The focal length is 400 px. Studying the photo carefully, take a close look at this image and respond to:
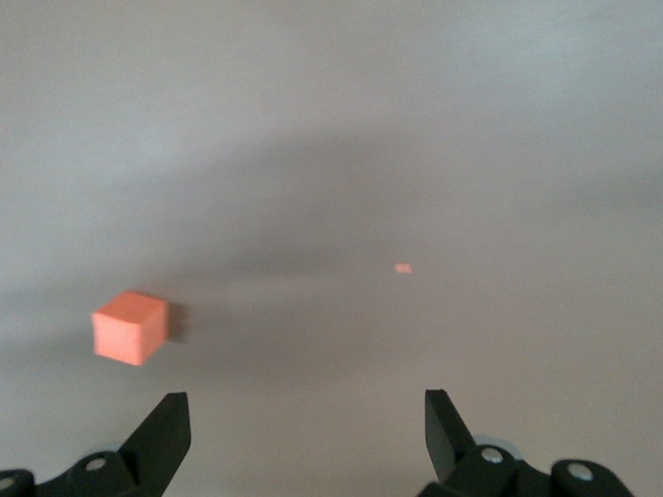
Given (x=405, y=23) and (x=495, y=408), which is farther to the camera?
(x=495, y=408)

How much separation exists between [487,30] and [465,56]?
0.087 feet

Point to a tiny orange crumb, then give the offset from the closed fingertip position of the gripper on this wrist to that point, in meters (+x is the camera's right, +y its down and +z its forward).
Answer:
[403, 267], offset (0.089, -0.040, 0.289)

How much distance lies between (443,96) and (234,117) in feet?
0.716

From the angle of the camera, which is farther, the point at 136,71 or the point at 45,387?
the point at 45,387

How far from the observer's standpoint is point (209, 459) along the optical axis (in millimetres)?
642

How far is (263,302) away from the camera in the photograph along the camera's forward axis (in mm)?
510

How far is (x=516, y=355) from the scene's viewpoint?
461 mm

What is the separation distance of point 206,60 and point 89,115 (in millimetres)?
167

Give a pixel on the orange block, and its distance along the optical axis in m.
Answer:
(130, 326), 0.477 m

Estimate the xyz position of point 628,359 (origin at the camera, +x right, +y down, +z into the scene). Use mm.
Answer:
(322, 120, 434)

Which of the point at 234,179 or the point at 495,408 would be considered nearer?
the point at 234,179

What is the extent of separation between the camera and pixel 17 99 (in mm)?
480

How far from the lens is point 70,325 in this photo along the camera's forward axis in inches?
23.44

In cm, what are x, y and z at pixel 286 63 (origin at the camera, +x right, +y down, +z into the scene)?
(-4.8, -18.7, 40.1)

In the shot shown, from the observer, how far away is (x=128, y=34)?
1.388ft

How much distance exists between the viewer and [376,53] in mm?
380

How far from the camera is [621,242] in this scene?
393mm

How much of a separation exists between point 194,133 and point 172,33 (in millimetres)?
101
